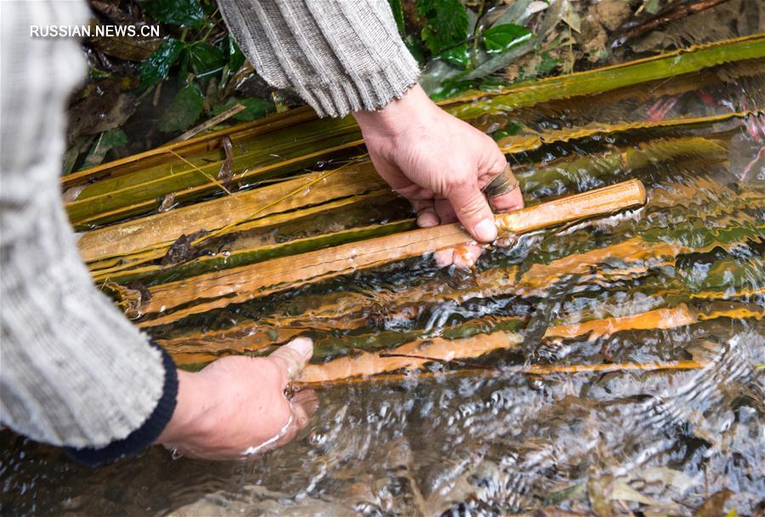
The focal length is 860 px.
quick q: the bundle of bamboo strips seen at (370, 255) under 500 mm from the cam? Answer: No
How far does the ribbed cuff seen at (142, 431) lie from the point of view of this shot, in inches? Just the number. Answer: 24.1
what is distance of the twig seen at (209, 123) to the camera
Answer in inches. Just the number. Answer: 40.8
